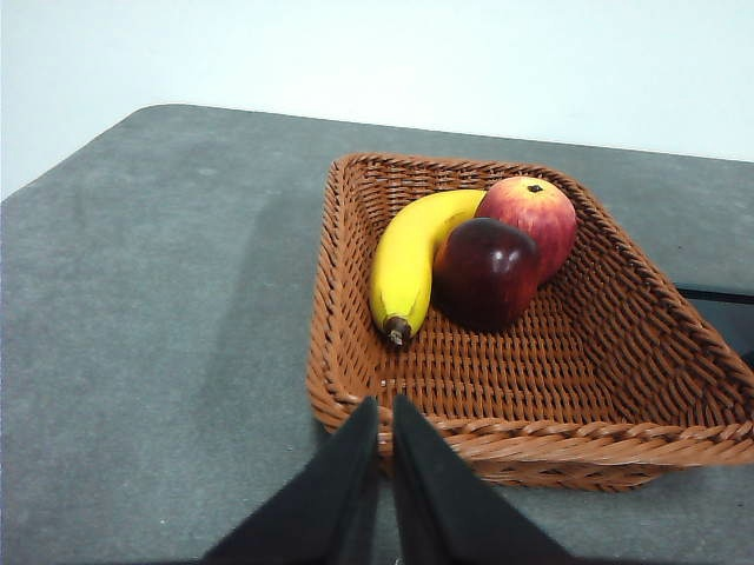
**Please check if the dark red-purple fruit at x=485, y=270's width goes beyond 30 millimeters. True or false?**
True

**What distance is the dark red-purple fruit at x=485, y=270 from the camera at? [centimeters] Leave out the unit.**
30.0

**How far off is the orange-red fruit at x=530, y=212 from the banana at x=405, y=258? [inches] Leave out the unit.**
3.5

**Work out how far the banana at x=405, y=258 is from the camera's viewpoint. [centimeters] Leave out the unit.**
31.6

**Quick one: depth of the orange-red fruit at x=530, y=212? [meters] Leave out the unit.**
0.339

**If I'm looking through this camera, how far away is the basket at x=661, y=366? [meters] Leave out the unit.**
0.271

